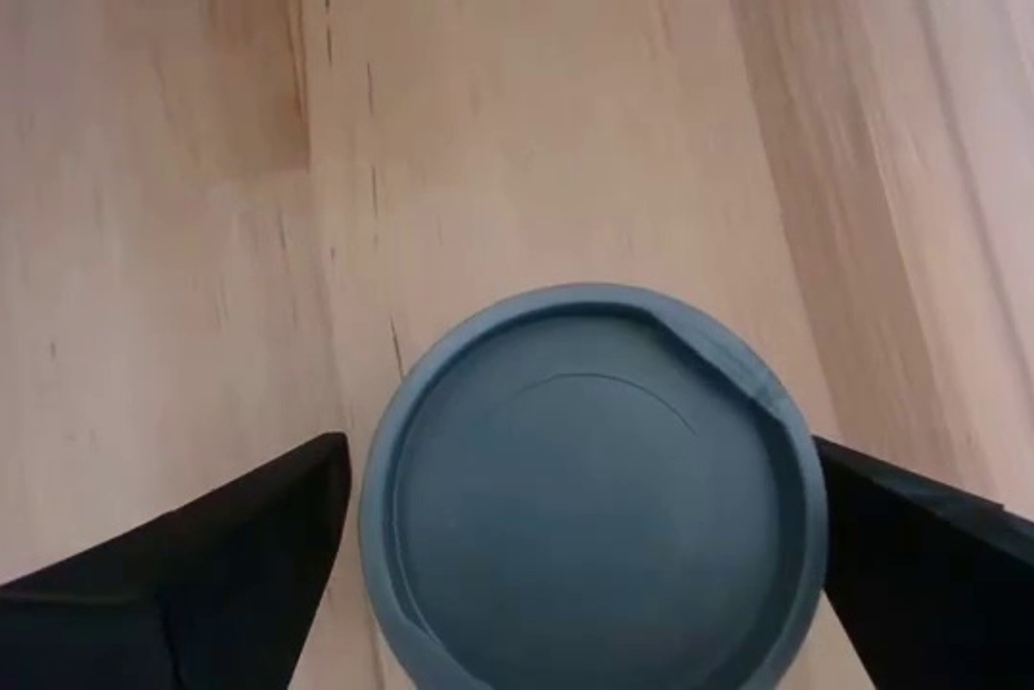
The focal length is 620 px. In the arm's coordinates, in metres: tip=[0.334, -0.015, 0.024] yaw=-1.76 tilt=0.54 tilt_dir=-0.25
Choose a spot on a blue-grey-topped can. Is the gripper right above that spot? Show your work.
Blue-grey-topped can: at (590, 487)
Spot straight below the gripper: (576, 455)
Gap right in the image: about -0.001 m
Gap up in the image: about -0.004 m
Image right, in the arm's axes = (cos(yaw), sin(yaw)) = (cos(-1.76), sin(-1.76)) = (-0.188, -0.982)
Image up, in the arm's axes = (-sin(yaw), cos(yaw)) = (0.982, -0.188)
Move = gap right * image right + gap up * image up = -0.001 * (-0.188, -0.982) + (-0.004) * (0.982, -0.188) = (-0.004, 0.002) m
New position = tip + move = (0.334, -0.015) + (-0.004, 0.002) = (0.330, -0.013) m
Distance to move = sqrt((-0.004)^2 + 0.002^2) = 0.004 m
Lined up (within 0.02 m)? 0.004 < 0.02, so yes
